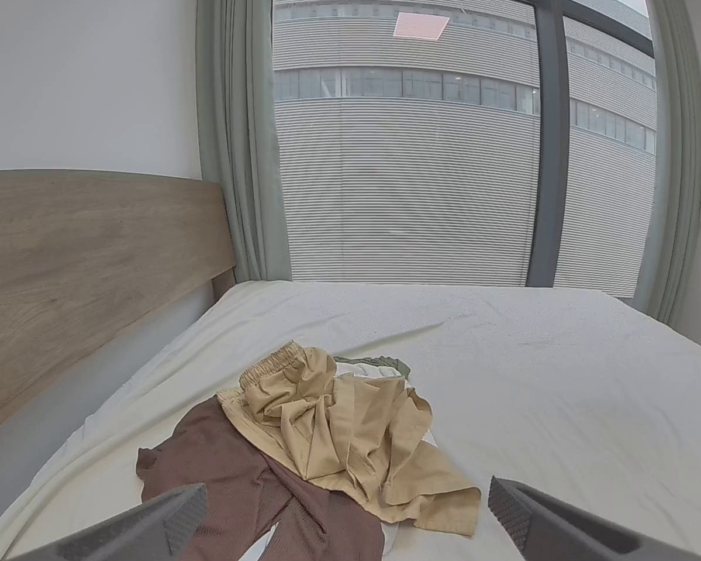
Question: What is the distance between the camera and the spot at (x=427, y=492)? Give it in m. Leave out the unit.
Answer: 0.315

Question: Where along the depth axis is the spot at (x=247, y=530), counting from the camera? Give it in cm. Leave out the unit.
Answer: 24.8

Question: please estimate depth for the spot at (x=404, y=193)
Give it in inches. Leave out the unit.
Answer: 59.5

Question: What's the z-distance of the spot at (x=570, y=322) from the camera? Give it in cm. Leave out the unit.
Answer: 94.1

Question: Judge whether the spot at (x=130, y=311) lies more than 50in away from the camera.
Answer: No.

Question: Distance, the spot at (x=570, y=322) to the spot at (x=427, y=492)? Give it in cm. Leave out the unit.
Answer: 94.1

